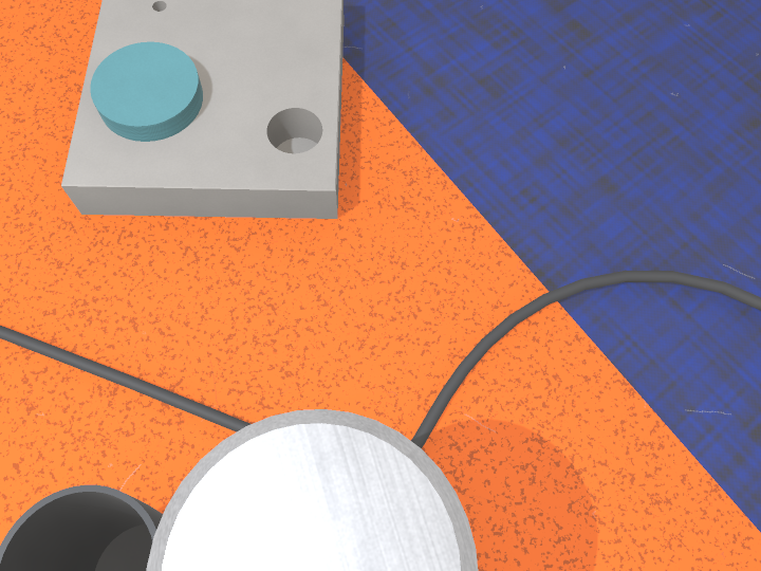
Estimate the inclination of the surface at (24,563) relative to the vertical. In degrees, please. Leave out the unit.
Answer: 1
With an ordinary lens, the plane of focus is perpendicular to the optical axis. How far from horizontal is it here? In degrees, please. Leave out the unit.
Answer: 24
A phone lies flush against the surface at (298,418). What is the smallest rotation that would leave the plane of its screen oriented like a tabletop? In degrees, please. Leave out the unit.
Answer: 45
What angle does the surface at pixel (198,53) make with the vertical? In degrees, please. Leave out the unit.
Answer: 90
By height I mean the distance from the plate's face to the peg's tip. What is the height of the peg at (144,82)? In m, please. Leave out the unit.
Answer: 0.010
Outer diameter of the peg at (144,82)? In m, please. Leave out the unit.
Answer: 0.044
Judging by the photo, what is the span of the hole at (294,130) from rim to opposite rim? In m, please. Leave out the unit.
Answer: 0.024
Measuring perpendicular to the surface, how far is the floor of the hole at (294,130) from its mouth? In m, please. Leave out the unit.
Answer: 0.021
